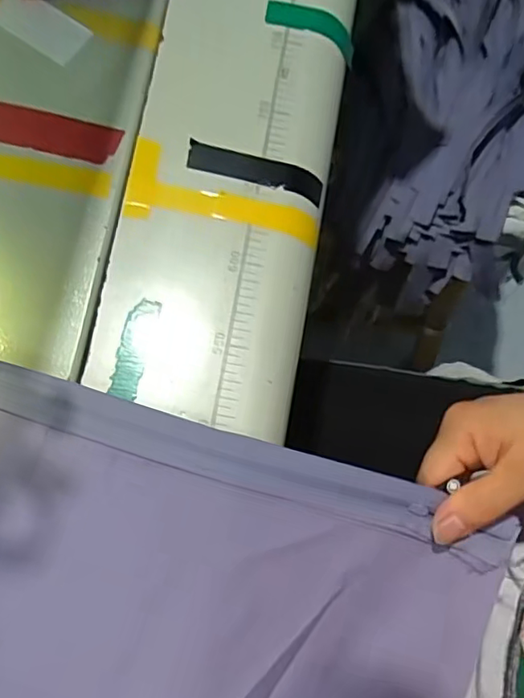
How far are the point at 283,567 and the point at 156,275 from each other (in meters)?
0.17

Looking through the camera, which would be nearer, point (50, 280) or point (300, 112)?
point (50, 280)

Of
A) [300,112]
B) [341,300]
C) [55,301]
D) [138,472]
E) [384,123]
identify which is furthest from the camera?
[341,300]

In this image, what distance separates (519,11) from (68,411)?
2.659ft

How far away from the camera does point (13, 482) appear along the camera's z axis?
0.28m

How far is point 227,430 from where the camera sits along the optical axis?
0.29 m

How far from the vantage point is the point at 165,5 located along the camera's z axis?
391 millimetres

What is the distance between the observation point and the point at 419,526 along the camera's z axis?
0.961ft

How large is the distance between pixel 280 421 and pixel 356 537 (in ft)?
0.24

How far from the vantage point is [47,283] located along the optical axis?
0.32 m

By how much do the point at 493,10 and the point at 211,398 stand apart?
73.9cm

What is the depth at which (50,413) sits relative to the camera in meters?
0.29

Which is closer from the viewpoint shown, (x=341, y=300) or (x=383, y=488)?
(x=383, y=488)

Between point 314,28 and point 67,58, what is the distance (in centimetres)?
15.5

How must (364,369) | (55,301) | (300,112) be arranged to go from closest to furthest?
(55,301)
(300,112)
(364,369)

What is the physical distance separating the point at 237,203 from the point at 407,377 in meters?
0.26

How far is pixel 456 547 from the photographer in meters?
0.29

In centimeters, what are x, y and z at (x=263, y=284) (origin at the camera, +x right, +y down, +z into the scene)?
(0.0, -3.3, 32.5)

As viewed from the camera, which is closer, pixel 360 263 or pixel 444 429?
pixel 444 429

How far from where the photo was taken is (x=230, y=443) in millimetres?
290

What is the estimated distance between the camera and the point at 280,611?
26.8cm

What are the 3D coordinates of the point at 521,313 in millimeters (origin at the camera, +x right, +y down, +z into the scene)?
(525, -59, 1187)

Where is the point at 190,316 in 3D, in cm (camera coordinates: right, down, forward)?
(-4.0, -1.5, 31.6)
